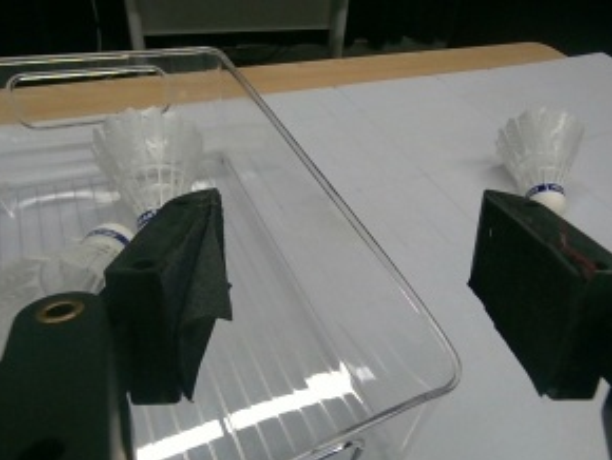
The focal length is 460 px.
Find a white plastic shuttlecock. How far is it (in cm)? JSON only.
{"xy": [539, 136], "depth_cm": 32.8}
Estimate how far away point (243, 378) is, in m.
0.21
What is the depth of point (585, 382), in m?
0.08
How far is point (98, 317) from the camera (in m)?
0.07
